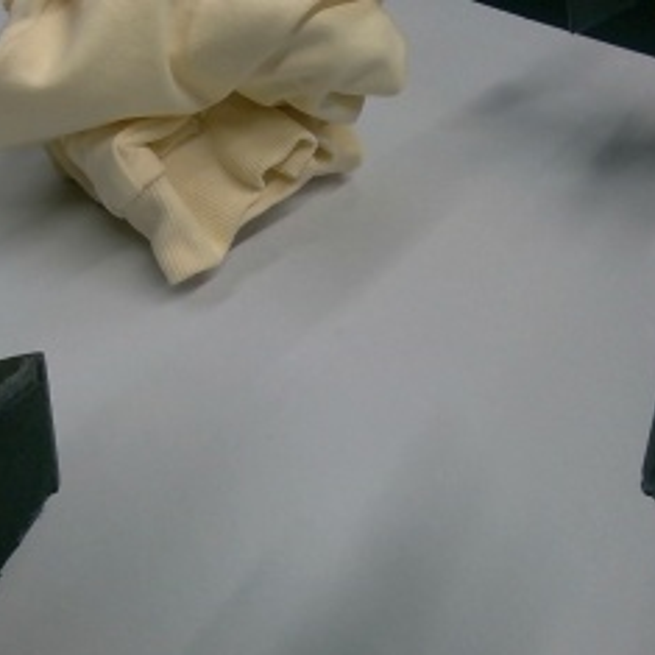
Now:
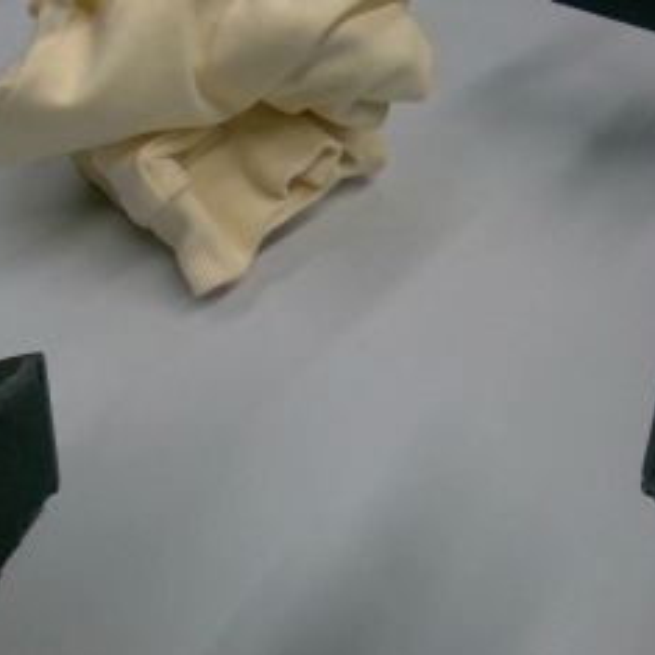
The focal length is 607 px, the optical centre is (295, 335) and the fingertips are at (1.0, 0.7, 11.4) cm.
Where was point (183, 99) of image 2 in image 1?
[158, 86]
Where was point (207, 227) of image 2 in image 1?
[182, 214]
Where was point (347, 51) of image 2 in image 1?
[321, 41]
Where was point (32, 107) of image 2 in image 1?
[5, 88]
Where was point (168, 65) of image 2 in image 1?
[144, 50]
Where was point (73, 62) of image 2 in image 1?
[48, 45]
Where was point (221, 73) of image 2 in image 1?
[196, 61]
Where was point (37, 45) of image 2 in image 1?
[11, 28]
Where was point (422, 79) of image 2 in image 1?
[395, 73]
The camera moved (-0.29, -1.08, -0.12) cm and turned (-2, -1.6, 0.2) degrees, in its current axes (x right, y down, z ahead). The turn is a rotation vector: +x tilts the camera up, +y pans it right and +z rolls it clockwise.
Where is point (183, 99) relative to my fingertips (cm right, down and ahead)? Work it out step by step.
Match in image 1: (158, 86)
Lens distortion: small
Corrected for the turn = (158, 86) rotated by (2, 1.6, -0.2) degrees = (173, 63)
Disparity in y = 63 - 99 = -36 px
Pixels from centre = 63 - 335 = -272 px
Depth = (focal length * move down - pixels from centre * move ahead) / disparity = (607 * (-1.08) - (-272) * (-0.12)) / (-36) = (-655.56 - 32.64) / (-36) = -688.2 / (-36) = 19.1 cm
Right of the camera = (x - centre x) * depth / focal length = (183 - 295) * 19.1 / 607 = -3.5 cm
Down from the camera = (y - centre y) * depth / focal length = (99 - 335) * 19.1 / 607 = -7.4 cm
Offset = (right, down, depth) - fingertips = (-3.5, -7.4, 19.1) - (1.0, 0.7, 11.4) = (-4.5, -8.1, 7.7) cm
Between the fingers? no
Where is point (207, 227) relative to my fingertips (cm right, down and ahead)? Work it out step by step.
Match in image 1: (182, 214)
Lens distortion: small
Corrected for the turn = (182, 214) rotated by (2, 1.6, -0.2) degrees = (198, 193)
Disparity in y = 193 - 227 = -34 px
Pixels from centre = 193 - 335 = -142 px
Depth = (focal length * move down - pixels from centre * move ahead) / disparity = (607 * (-1.08) - (-142) * (-0.12)) / (-34) = (-655.56 - 17.04) / (-34) = -672.6 / (-34) = 19.8 cm
Right of the camera = (x - centre x) * depth / focal length = (207 - 295) * 19.8 / 607 = -2.9 cm
Down from the camera = (y - centre y) * depth / focal length = (227 - 335) * 19.8 / 607 = -3.5 cm
Offset = (right, down, depth) - fingertips = (-2.9, -3.5, 19.8) - (1.0, 0.7, 11.4) = (-3.9, -4.2, 8.4) cm
Between the fingers? no
